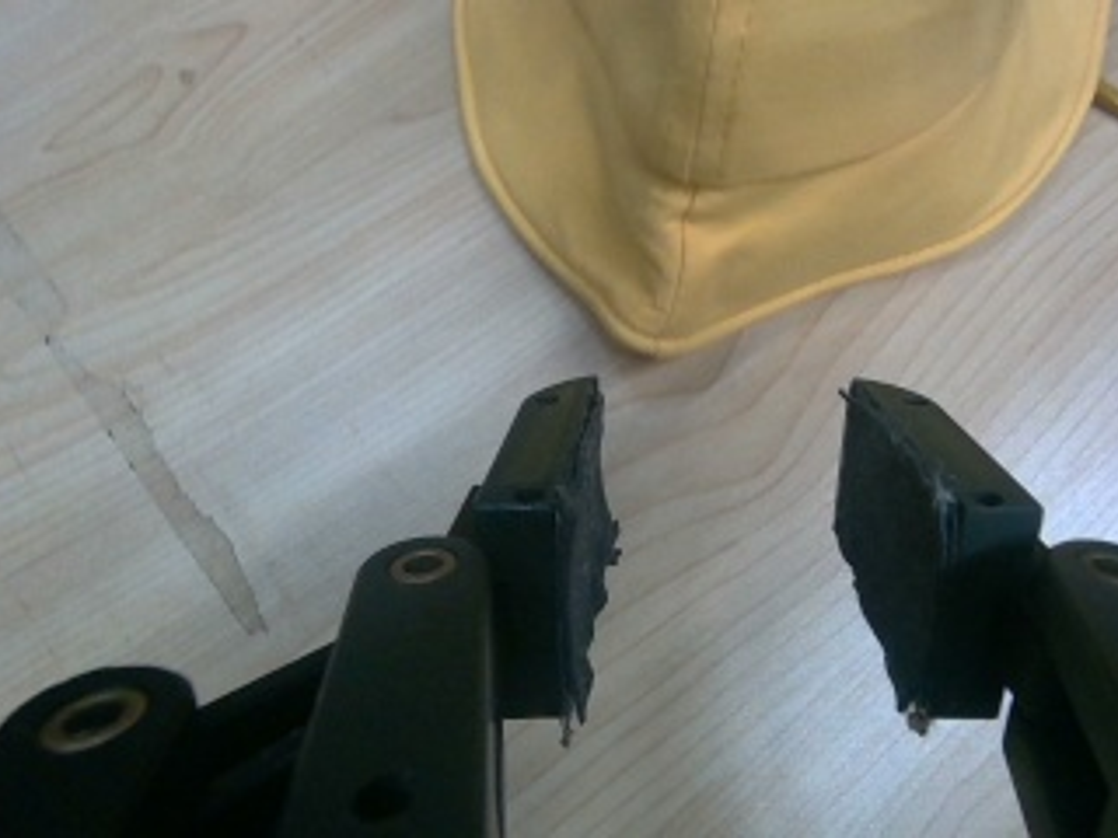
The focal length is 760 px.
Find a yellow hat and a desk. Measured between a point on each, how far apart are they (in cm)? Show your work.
Yellow hat: pixel (752, 141), depth ≈ 14.1 cm
Desk: pixel (228, 350), depth ≈ 19.0 cm
Difference across the image ≈ 13.0 cm
Depth difference = 19.0 − 14.1 = 4.9 cm
Distance = √(difference across the image² + depth difference²) = √(13.0² + 4.9²) = 13.9 cm
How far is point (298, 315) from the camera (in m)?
0.193
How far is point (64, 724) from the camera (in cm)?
5.6
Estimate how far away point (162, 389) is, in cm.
18.8
